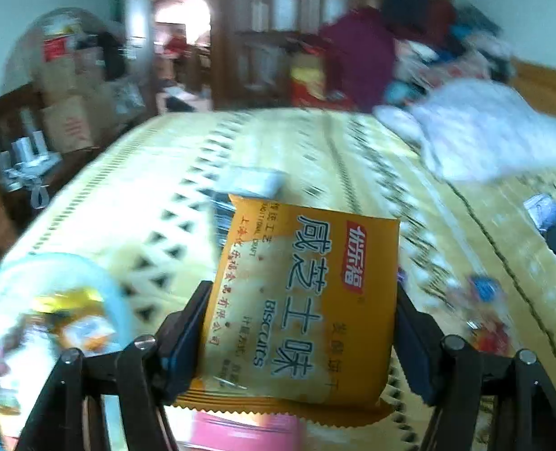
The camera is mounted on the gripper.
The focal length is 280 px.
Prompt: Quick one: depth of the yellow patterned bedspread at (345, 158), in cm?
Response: Approximately 81.7 centimeters.

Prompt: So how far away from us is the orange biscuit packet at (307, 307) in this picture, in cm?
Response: Somewhere near 8.7 centimeters.

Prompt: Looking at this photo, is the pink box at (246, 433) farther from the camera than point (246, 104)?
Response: No

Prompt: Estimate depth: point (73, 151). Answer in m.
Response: Close to 1.233 meters.

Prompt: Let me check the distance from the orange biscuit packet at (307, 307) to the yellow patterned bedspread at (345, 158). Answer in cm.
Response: I'd say 79.1 centimeters.

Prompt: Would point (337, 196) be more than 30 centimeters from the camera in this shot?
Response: Yes

